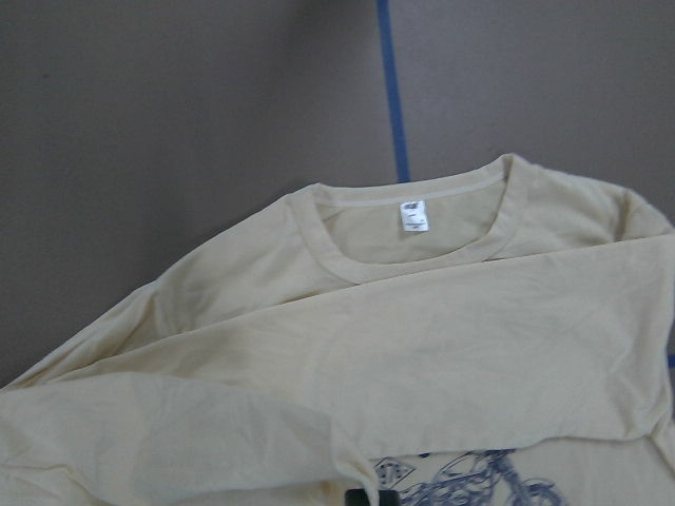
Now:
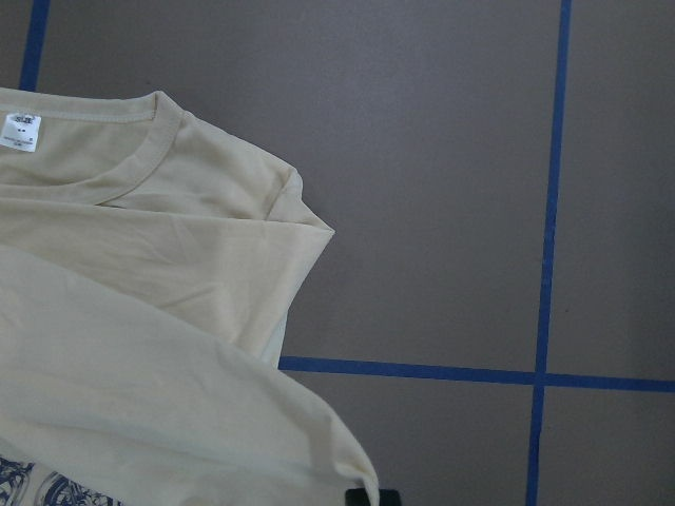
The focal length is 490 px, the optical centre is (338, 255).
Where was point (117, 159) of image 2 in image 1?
[489, 219]
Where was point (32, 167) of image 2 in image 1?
[431, 242]
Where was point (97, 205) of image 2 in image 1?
[485, 260]
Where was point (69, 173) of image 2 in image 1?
[457, 240]
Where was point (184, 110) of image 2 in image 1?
[532, 164]
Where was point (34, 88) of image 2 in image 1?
[409, 179]
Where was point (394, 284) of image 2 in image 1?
out of view
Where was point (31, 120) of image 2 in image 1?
[416, 205]
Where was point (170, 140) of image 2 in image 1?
[525, 192]
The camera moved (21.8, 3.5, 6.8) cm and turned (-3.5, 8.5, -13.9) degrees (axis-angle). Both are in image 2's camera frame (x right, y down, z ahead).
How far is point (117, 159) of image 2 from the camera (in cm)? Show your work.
Same point in image 1: (489, 219)
Lens distortion: small
Without the rotation = (489, 219) rotated by (3.5, -8.5, 13.9) degrees = (421, 218)
Shift in x = 421 - 117 = 304 px
Pixels from centre = 421 - 338 = 83 px
Depth = (focal length * move right - pixels from centre * move ahead) / shift = (490 * 21.8 - 83 * 6.8) / 304 = (10682 - 564.4) / 304 = 10117.6 / 304 = 33.3 cm
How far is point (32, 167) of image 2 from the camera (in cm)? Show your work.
Same point in image 1: (431, 242)
Lens distortion: small
Without the rotation = (431, 242) rotated by (3.5, -8.5, 13.9) degrees = (362, 226)
Shift in x = 362 - 32 = 330 px
Pixels from centre = 362 - 338 = 24 px
Depth = (focal length * move right - pixels from centre * move ahead) / shift = (490 * 21.8 - 24 * 6.8) / 330 = (10682 - 163.2) / 330 = 10518.8 / 330 = 31.9 cm
